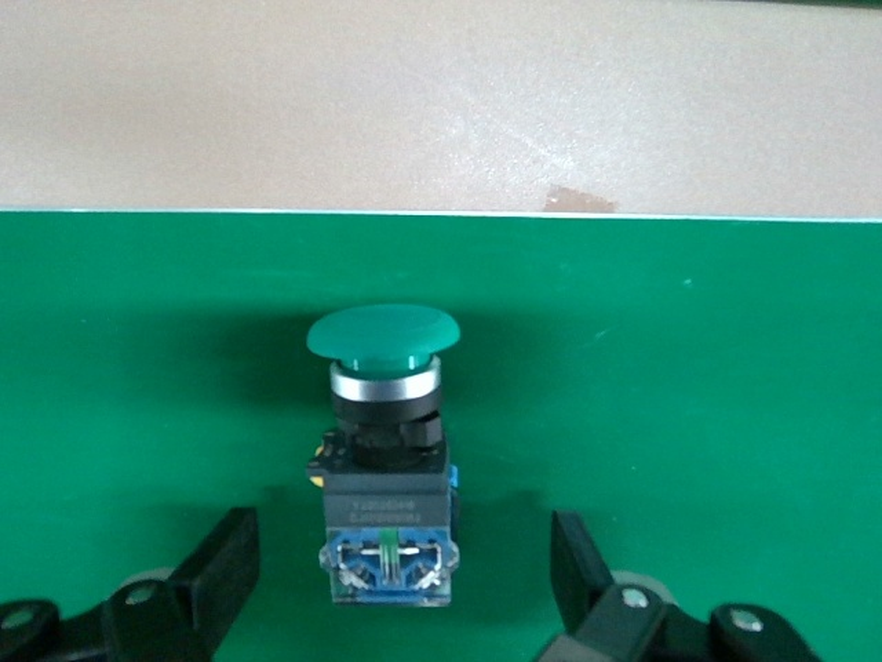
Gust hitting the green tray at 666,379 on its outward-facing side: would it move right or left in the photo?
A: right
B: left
B
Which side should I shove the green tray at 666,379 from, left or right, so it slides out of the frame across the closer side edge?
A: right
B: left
B
